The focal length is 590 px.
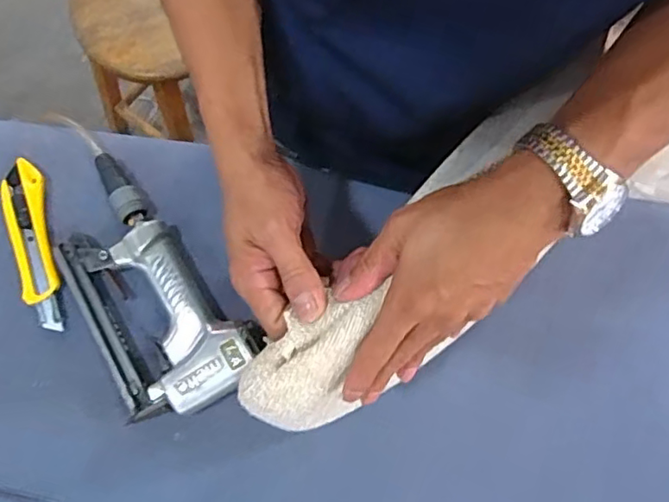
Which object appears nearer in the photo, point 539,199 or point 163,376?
point 539,199

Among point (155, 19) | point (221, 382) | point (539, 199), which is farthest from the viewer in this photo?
point (155, 19)

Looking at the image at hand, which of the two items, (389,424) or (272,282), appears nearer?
(272,282)

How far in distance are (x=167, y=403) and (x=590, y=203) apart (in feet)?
1.177

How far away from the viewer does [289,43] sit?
0.382 meters

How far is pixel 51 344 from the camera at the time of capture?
0.524 meters

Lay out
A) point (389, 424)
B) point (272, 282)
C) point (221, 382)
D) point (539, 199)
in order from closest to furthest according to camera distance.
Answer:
point (539, 199) → point (272, 282) → point (221, 382) → point (389, 424)

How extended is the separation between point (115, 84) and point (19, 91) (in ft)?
1.022

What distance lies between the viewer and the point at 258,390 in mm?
349

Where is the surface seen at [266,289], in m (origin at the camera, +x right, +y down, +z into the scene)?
(-0.044, 0.025, 0.366)

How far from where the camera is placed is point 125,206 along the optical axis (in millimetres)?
530

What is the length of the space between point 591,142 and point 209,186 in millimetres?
384

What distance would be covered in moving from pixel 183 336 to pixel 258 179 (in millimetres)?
201

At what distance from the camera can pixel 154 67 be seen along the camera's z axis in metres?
0.927

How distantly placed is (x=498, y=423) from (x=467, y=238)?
29.0 centimetres

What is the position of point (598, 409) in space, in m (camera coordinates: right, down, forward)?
(0.238, 0.145, 0.540)

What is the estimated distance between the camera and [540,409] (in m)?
0.546

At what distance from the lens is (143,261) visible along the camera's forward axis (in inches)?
20.38

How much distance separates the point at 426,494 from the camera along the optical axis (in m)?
0.531

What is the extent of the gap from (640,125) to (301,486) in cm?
39.4

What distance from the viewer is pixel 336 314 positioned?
1.181 feet

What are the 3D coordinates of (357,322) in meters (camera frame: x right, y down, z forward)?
(0.013, 0.044, 0.354)

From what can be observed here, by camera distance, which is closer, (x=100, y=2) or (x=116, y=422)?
(x=116, y=422)
